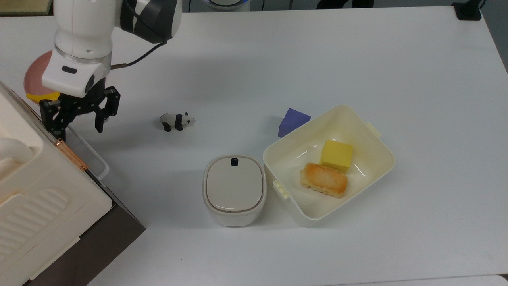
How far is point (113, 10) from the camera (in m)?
0.532
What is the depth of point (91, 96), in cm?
62.6
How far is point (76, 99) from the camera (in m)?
0.619
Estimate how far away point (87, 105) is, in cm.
67.1
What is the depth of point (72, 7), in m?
0.496
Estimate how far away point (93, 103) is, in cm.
66.6
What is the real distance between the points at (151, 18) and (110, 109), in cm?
23.0
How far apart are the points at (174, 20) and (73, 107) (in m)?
0.248
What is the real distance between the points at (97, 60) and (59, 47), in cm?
5.7
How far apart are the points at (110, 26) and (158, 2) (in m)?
0.091
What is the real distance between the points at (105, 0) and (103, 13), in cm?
1.9
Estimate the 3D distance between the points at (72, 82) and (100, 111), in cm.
15.9
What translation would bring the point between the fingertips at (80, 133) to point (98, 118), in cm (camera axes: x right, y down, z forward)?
3.5, -3.1, 0.4
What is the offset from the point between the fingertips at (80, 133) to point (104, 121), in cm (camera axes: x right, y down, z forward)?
4.5, -2.4, 1.2
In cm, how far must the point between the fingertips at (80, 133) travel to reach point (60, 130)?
5.4
